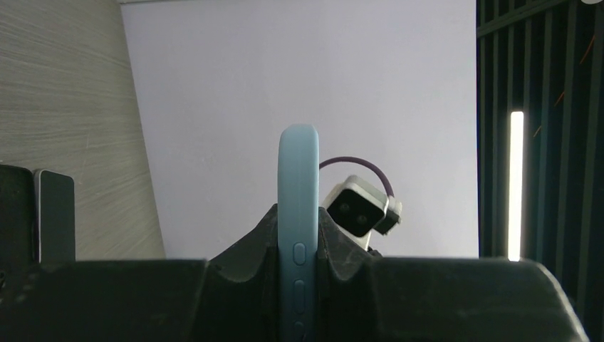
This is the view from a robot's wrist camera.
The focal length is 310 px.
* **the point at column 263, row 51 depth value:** 0.81 m
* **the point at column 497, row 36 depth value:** 2.30 m
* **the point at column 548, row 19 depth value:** 1.85 m
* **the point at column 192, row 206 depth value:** 0.86 m
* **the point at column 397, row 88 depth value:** 0.86 m
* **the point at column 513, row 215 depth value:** 2.36 m
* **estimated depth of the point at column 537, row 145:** 2.11 m
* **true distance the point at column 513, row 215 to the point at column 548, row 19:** 1.37 m
